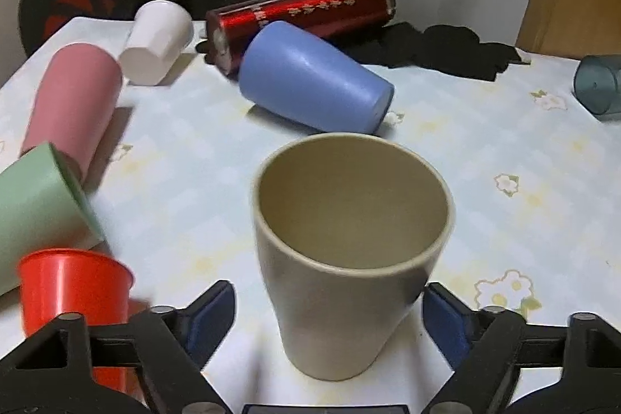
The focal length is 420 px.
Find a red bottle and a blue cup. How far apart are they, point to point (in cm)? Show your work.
Red bottle: at (333, 9), depth ≈ 37.2 cm
Blue cup: at (292, 73), depth ≈ 28.2 cm
Gap across the image ≈ 9.4 cm
Depth gap = 37.2 − 28.2 = 9.0 cm
Total distance = √(gap across the image² + depth gap²) = √(9.4² + 9.0²) = 13.0 cm
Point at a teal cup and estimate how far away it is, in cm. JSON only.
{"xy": [33, 207], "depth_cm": 17.2}
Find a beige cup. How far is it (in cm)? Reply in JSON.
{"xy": [351, 214], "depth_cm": 16.5}
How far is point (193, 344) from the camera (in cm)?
10.1
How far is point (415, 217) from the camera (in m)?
0.149
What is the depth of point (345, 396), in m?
0.185
